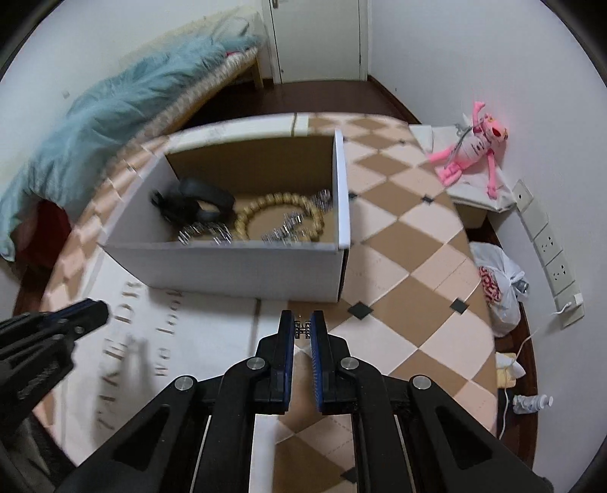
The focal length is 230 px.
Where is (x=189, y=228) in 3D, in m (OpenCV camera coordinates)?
(-0.113, -0.030, 0.216)

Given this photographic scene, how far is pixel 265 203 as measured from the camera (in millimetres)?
223

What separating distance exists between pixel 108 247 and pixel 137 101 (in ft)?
1.928

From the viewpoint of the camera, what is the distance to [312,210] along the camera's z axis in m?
0.212

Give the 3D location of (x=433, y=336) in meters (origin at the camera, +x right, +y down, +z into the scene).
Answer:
(0.097, 0.058, 0.146)

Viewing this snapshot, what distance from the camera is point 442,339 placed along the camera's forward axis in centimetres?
14.4

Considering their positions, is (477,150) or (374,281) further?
(477,150)

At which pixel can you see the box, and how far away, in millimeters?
[228, 262], 132 millimeters

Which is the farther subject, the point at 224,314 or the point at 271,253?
the point at 224,314

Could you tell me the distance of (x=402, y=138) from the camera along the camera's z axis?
293 mm

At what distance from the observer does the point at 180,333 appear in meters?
0.164

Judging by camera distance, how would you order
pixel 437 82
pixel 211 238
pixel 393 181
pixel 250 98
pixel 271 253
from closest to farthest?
pixel 271 253, pixel 211 238, pixel 393 181, pixel 437 82, pixel 250 98

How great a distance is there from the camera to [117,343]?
0.159 metres

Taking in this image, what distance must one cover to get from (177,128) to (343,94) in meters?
1.437

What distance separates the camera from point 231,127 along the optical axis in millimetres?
351

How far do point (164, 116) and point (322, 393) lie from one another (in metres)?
0.816

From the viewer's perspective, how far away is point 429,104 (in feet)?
2.953

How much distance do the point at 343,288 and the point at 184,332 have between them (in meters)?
0.132
